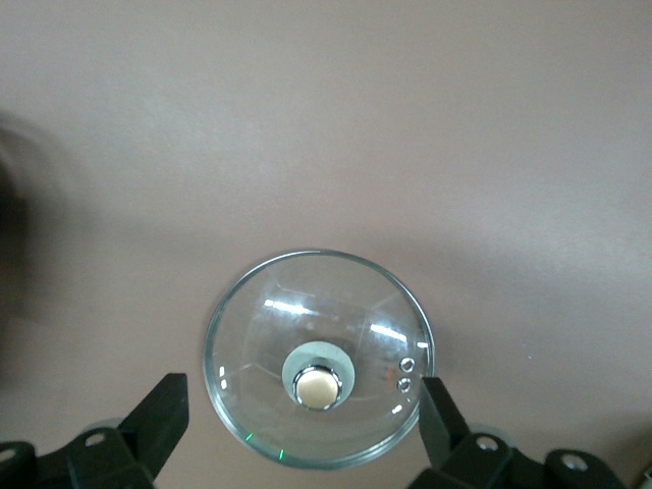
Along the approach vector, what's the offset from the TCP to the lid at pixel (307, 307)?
24.1 centimeters forward.
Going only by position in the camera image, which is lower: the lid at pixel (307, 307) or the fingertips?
The fingertips.
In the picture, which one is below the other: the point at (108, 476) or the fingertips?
The point at (108, 476).
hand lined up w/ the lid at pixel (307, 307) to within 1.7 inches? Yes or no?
yes
